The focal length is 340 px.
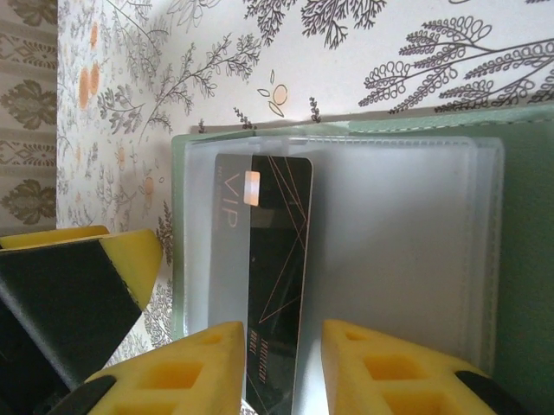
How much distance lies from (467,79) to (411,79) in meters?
0.014

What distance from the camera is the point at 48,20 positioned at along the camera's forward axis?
0.474 meters

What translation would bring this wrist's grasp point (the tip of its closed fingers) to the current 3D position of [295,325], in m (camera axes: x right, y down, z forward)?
(0.004, 0.000, 0.010)

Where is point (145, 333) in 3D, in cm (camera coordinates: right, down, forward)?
(-8.9, 8.4, 22.3)

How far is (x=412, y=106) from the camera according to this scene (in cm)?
8.5

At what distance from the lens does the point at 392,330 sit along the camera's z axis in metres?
0.089

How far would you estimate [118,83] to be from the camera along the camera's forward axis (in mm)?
254

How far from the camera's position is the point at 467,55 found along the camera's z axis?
7.5 centimetres

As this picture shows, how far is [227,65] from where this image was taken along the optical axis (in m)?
0.145

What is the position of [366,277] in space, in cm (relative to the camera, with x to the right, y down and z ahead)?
(2.5, 2.0, 9.5)

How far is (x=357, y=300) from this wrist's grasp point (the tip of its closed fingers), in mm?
23

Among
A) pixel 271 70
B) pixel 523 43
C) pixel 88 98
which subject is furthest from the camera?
pixel 88 98

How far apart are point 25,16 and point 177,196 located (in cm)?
47.6

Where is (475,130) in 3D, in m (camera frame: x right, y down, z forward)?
(0.043, -0.017, 0.074)

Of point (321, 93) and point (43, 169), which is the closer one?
point (321, 93)

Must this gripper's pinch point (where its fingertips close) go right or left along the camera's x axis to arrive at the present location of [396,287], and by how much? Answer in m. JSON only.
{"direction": "right", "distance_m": 0.029}

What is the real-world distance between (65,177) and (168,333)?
1.017 ft

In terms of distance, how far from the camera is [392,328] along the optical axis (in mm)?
89

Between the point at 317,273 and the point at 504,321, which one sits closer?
the point at 504,321

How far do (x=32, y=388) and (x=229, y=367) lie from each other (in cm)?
9.8

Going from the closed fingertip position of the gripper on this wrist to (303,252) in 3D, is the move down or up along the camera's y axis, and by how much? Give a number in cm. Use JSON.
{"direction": "up", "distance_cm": 2.2}

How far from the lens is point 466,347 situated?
76 millimetres

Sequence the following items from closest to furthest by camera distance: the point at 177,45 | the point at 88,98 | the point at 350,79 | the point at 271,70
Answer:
1. the point at 350,79
2. the point at 271,70
3. the point at 177,45
4. the point at 88,98

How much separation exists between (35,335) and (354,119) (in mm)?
129

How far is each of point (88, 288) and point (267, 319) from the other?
71 millimetres

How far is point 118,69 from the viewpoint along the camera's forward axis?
0.253 m

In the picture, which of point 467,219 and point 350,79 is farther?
point 350,79
